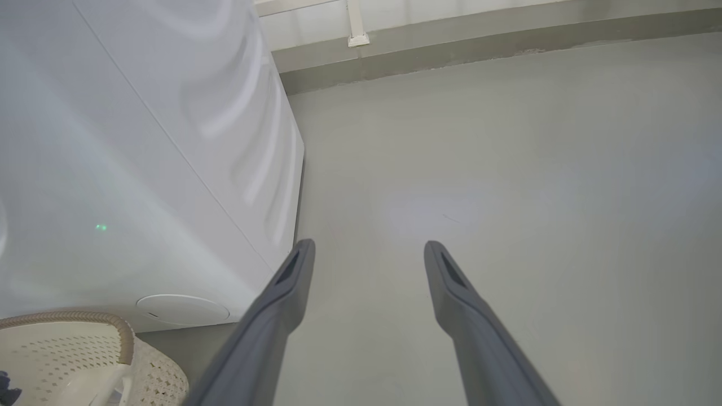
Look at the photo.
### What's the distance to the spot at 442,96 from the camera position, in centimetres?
64.6 cm

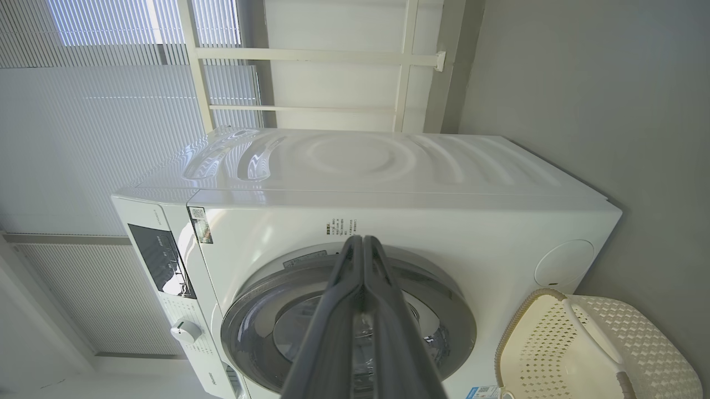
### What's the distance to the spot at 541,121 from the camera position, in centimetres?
63.3 cm

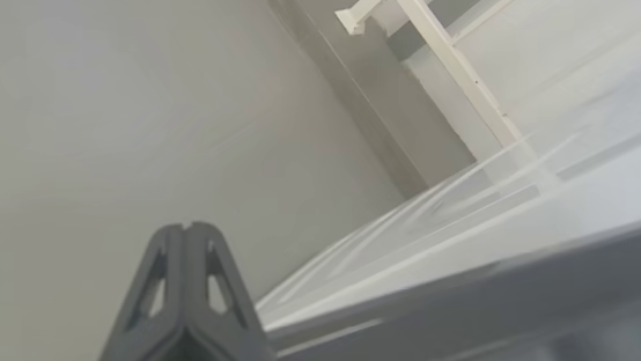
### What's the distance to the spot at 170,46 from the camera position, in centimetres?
97.7 cm

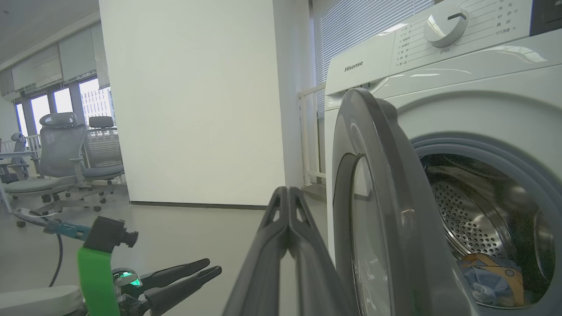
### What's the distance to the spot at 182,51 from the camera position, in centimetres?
172.0 cm

